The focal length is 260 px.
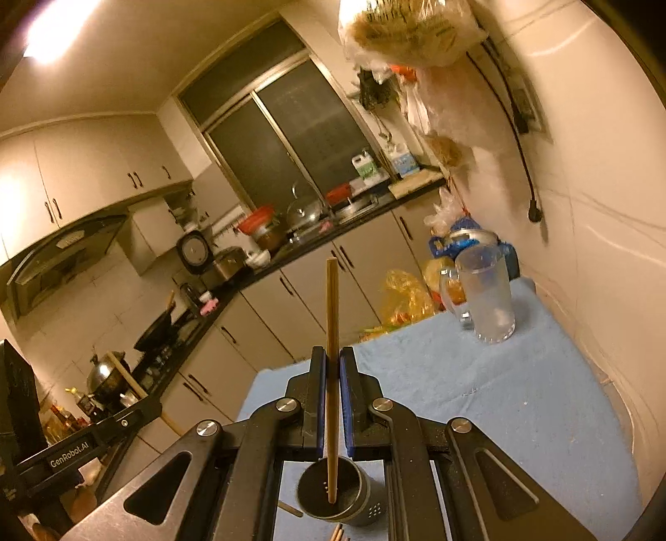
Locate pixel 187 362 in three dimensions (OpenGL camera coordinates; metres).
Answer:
(-0.681, -0.364, -1.075)

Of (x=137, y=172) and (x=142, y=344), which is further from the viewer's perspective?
(x=137, y=172)

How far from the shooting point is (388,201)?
1269 mm

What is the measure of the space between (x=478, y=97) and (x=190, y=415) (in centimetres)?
147.7

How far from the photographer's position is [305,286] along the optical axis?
1.567 meters

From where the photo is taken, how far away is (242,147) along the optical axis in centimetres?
176.5

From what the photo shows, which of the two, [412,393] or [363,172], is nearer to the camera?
[412,393]

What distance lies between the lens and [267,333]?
1736 millimetres

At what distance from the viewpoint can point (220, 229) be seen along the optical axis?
79.57 inches

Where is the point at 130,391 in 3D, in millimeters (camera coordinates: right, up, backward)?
(-858, -454, -795)

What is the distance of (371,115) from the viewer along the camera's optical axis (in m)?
1.443

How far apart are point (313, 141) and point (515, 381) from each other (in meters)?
1.933

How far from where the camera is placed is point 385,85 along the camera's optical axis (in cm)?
99.0

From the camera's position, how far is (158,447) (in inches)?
28.43

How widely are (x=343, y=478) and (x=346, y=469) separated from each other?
0.017 m

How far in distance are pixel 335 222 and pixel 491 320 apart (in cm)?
122.1

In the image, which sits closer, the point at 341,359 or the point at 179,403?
the point at 341,359

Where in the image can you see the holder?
(354, 491)
